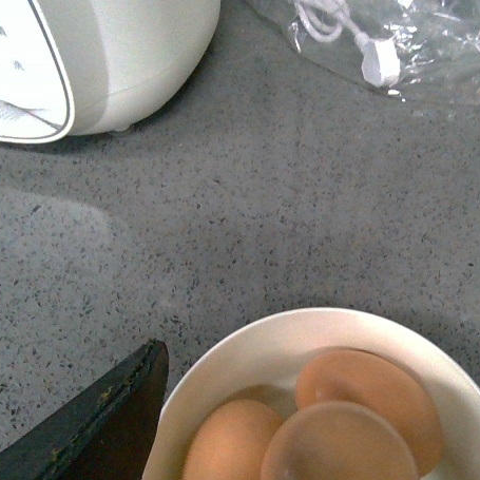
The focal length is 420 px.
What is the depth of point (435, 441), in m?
0.141
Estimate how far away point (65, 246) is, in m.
0.229
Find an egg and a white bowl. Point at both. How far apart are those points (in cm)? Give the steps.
Egg: pixel (358, 377), depth ≈ 14.5 cm
White bowl: pixel (257, 363), depth ≈ 15.5 cm
Difference across the image ≈ 3.6 cm
Depth difference = 15.5 - 14.5 = 1.0 cm
Distance = √(difference across the image² + depth difference²) = √(3.6² + 1.0²) = 3.7 cm
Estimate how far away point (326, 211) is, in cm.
24.9
